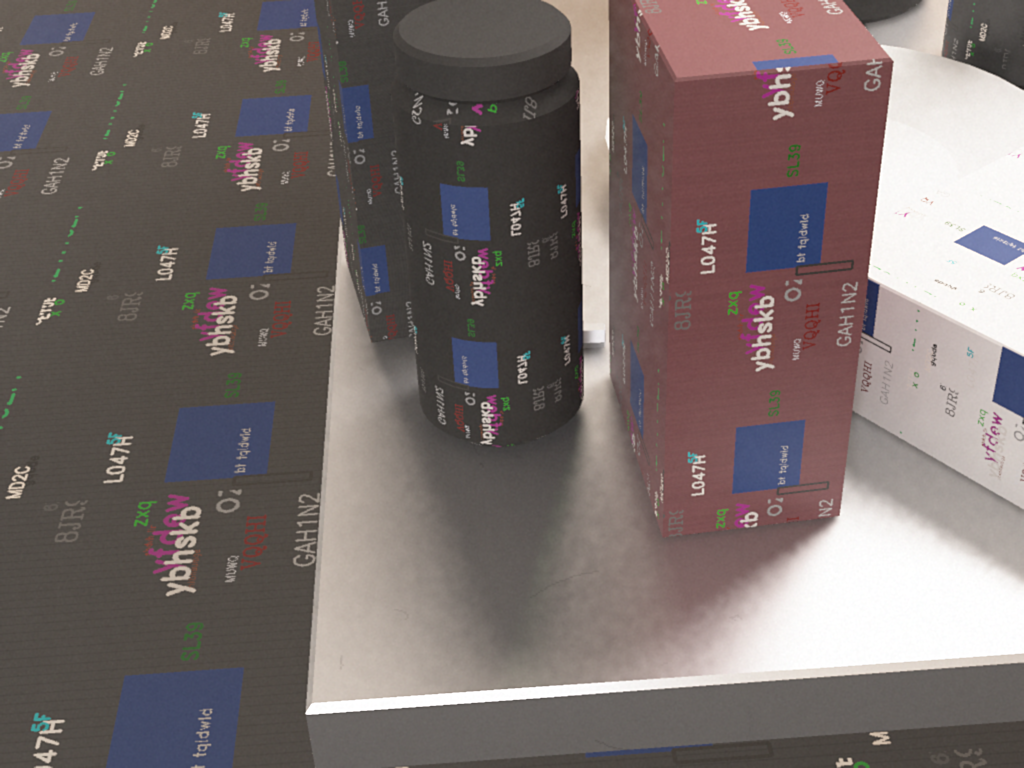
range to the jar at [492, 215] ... 46.6 centimetres
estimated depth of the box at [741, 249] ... 42.4 centimetres
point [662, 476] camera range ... 47.3 centimetres
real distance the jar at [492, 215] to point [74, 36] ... 216.2 centimetres
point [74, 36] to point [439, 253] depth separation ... 196.0 centimetres
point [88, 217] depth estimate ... 194.1 centimetres
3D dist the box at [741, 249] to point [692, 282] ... 1.7 centimetres
